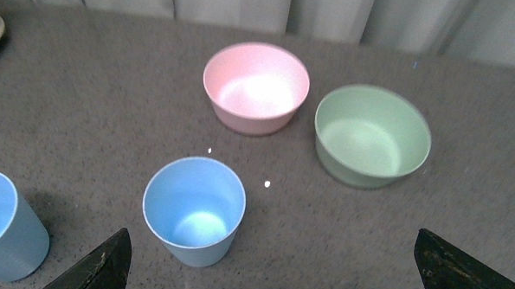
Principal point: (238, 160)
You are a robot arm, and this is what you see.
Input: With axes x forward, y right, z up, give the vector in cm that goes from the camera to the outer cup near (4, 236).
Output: [23.4, -16.0, -5.2]
